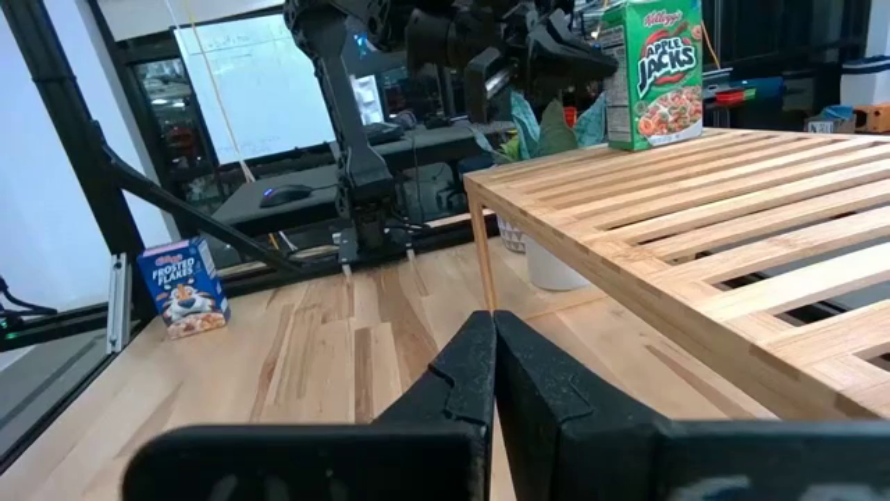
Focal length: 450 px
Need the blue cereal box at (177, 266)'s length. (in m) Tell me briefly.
0.124 meters, roughly.
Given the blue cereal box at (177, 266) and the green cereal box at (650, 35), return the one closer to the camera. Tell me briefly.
The green cereal box is closest.
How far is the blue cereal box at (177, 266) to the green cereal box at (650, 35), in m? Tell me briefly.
0.601 meters
